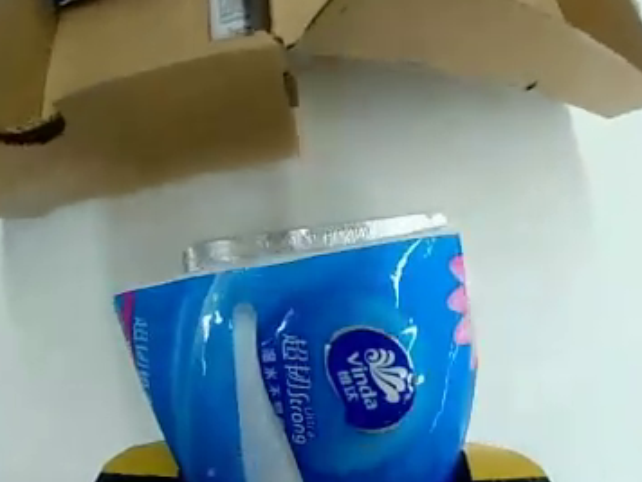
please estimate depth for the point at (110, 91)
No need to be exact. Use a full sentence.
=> The point at (110, 91) has a depth from the camera of 0.08 m.
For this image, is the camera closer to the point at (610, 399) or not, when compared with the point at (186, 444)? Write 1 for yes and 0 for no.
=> 0
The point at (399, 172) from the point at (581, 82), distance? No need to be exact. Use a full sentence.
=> Taking depth into account, the point at (399, 172) and the point at (581, 82) are 0.09 m apart.
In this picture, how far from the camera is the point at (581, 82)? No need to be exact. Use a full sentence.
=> Looking through the camera, the point at (581, 82) is about 0.10 m away.
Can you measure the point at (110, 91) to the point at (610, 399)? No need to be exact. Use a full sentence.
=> distance from the point at (110, 91) to the point at (610, 399) is roughly 0.26 m
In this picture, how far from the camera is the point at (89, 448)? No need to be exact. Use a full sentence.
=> The estimated depth of the point at (89, 448) from the camera is 0.15 m.
